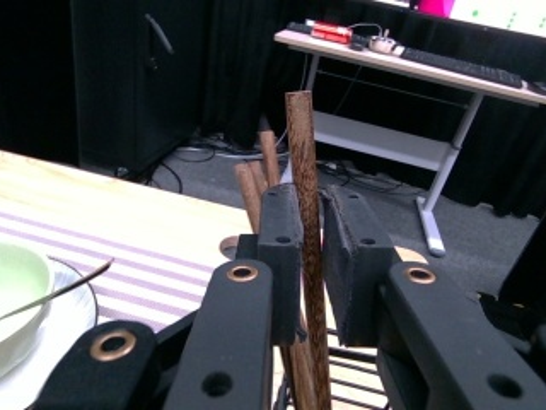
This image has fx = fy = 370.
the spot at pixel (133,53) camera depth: 1370 mm.
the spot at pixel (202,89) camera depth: 2038 mm.
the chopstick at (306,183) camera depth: 103 mm.
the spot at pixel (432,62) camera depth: 1350 mm.
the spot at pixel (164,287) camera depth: 391 mm.
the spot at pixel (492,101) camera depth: 1808 mm.
